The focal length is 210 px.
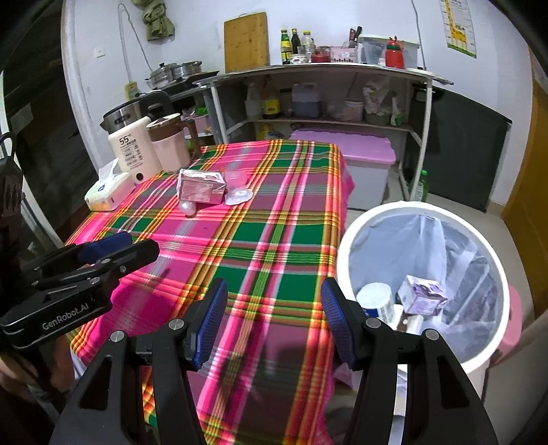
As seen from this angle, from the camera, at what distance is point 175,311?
195 millimetres

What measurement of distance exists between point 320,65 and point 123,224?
33.51 inches

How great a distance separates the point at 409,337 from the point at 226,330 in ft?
0.511

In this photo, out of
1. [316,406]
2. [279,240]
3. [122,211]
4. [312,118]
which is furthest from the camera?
[312,118]

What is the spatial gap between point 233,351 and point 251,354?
0.054 ft

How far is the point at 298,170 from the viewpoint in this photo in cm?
37.1

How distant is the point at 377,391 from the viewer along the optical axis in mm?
42

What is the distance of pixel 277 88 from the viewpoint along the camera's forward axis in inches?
41.23

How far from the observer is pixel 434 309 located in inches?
8.96

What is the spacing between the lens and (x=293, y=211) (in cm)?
28.9

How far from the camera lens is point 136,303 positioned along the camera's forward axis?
0.666ft

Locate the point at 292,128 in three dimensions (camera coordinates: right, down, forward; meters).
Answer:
(0.125, -0.636, 1.209)

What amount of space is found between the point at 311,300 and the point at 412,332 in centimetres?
17.1

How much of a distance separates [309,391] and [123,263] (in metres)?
0.164

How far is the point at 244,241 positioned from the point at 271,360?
14.6 cm

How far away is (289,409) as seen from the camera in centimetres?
11.7

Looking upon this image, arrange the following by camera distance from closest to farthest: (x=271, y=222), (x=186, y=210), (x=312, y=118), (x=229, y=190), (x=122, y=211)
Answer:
(x=271, y=222)
(x=186, y=210)
(x=229, y=190)
(x=122, y=211)
(x=312, y=118)

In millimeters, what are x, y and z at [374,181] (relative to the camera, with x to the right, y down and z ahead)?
(461, -219, 856)

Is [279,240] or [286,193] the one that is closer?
[279,240]

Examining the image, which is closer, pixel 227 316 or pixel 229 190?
pixel 227 316

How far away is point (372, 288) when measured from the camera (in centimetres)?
25.4

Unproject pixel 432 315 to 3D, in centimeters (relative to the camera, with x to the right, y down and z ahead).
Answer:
(24.6, 13.0, 23.5)

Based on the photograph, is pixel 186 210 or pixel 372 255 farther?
pixel 186 210
